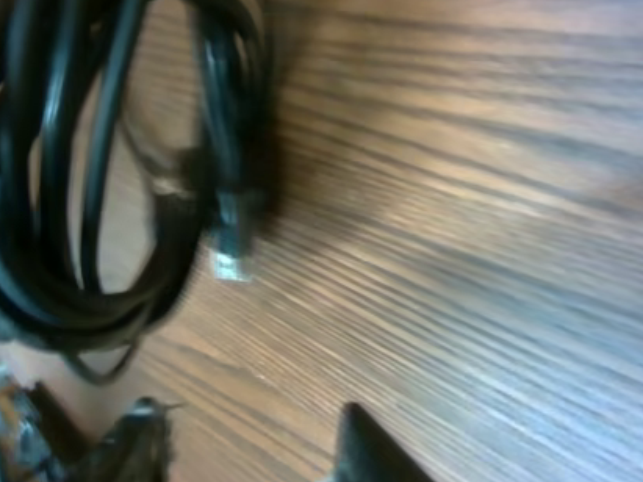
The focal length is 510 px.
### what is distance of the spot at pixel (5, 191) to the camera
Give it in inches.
3 inches

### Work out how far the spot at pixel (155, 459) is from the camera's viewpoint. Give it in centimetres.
8 centimetres

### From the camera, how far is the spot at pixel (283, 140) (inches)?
7 inches

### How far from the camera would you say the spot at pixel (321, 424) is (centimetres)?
20 centimetres

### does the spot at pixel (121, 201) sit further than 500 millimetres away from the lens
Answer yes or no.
no

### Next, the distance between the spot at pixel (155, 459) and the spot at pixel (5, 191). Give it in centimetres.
5 centimetres

